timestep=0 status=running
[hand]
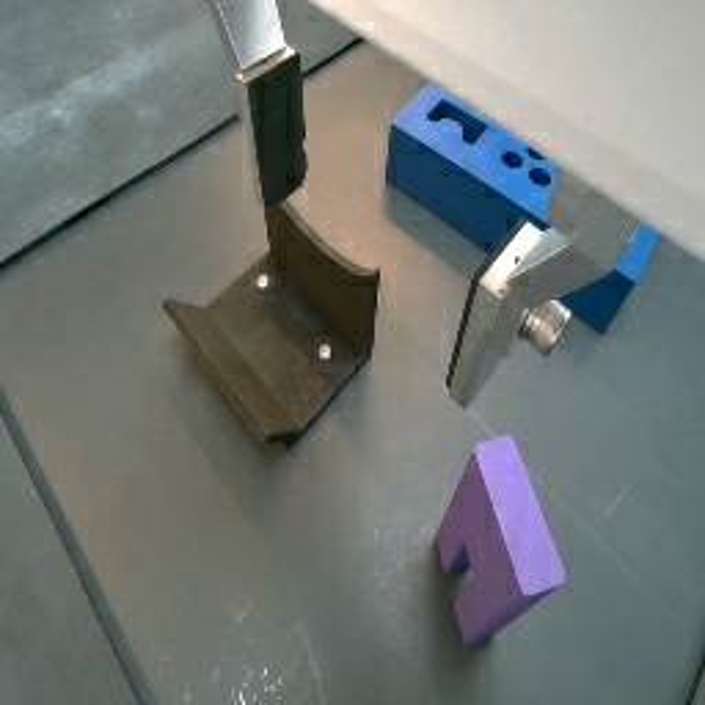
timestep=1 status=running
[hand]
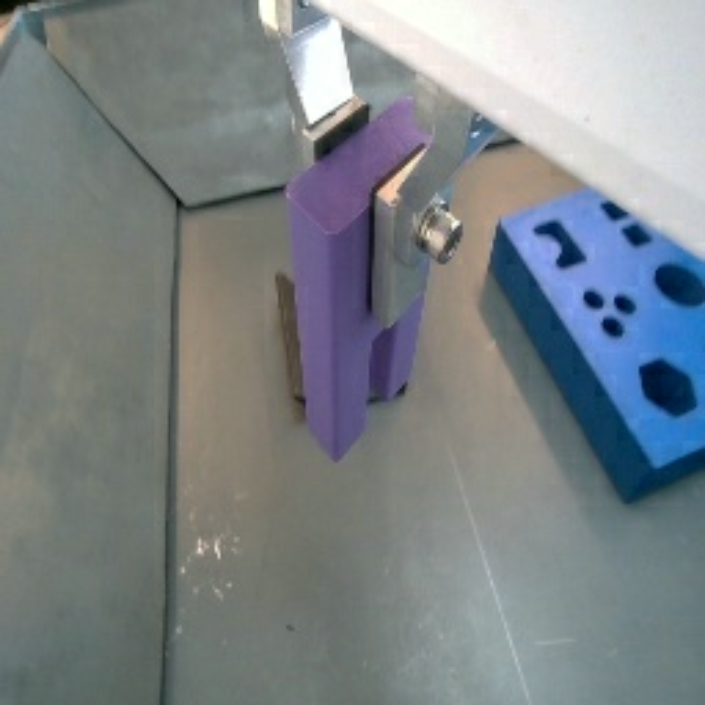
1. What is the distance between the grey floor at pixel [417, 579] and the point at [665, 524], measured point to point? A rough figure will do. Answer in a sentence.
My estimate is 20 cm.
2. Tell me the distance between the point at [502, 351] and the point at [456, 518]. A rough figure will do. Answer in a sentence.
They're about 15 cm apart.
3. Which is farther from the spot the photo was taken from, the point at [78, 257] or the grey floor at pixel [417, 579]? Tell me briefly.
The point at [78, 257], I'd say.
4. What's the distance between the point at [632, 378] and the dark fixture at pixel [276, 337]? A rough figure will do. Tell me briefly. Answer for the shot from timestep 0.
Somewhere around 28 cm.
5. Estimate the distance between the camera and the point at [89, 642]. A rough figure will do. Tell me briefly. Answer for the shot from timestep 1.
28 cm or so.
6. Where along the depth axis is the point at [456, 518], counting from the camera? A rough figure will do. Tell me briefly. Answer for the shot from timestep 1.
Somewhere near 35 cm.
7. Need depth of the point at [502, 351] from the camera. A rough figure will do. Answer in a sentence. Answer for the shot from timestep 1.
That's 43 cm.
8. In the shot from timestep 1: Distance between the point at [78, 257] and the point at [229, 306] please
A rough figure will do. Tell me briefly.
About 15 cm, straight-line.
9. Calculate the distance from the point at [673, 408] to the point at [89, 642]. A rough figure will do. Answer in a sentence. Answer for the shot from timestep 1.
I'd say 47 cm.
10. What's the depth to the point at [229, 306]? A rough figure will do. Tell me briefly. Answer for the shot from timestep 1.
About 48 cm.
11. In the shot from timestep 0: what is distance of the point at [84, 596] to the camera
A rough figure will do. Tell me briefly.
Roughly 26 cm from the viewpoint.
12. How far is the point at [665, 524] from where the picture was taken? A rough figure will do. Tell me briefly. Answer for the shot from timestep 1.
Around 34 cm.
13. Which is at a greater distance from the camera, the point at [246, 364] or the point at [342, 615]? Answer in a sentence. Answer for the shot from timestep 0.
The point at [246, 364] is the farther one.
